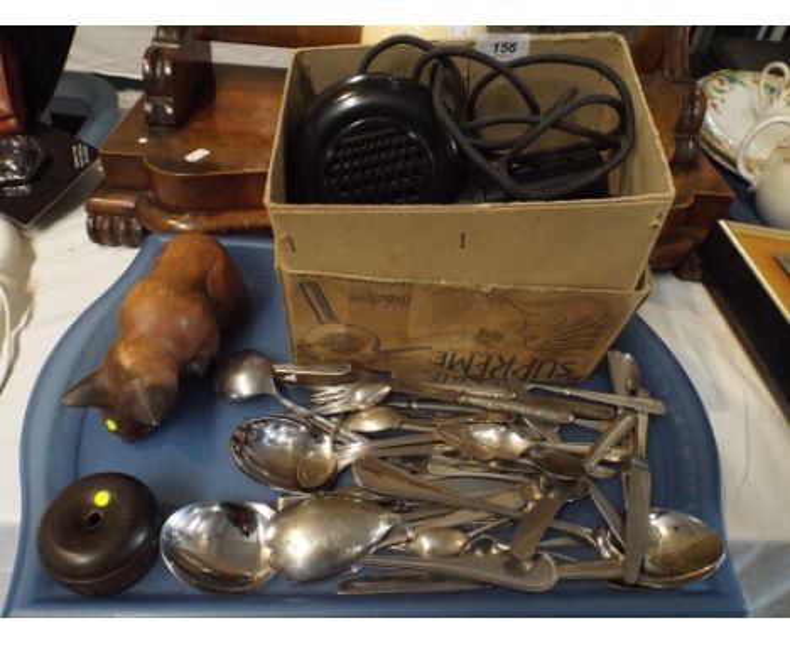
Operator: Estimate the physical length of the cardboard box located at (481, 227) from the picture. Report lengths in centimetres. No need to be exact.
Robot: About 24 cm, I think.
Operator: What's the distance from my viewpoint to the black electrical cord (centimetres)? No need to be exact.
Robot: Maybe 51 cm.
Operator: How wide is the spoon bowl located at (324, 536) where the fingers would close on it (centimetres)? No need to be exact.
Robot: Looks like 5 cm.
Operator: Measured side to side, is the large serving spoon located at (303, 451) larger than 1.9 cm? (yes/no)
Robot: Yes.
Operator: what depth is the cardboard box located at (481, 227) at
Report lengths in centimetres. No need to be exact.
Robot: I'd say 46 cm.
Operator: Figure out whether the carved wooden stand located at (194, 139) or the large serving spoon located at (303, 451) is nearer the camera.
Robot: The closer one is the large serving spoon.
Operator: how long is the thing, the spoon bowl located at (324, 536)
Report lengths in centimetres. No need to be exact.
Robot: It's about 8 cm long.
